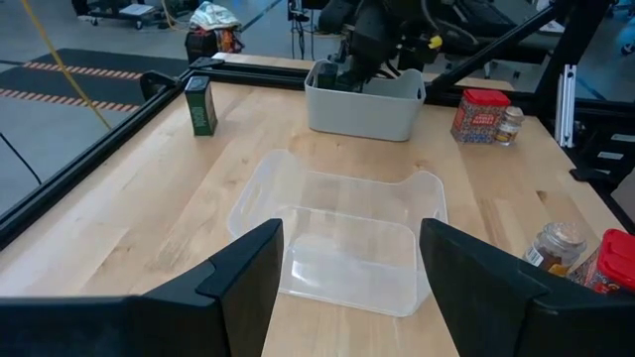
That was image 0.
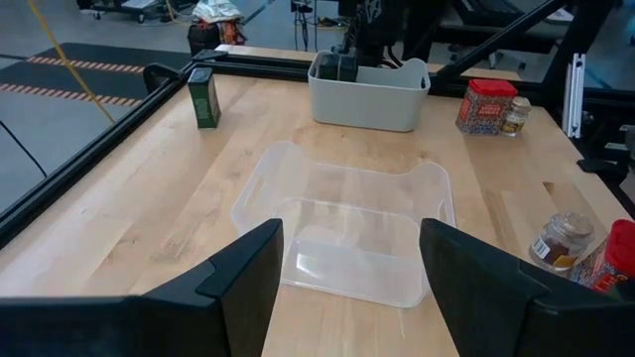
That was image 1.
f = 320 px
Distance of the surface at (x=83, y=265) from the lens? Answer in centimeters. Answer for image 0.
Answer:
33.2 cm
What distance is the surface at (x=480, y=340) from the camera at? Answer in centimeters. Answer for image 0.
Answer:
7.2 cm
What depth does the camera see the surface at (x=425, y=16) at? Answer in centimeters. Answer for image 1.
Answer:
84.2 cm
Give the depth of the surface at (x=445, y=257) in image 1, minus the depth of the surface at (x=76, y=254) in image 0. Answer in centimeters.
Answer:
-25.6 cm
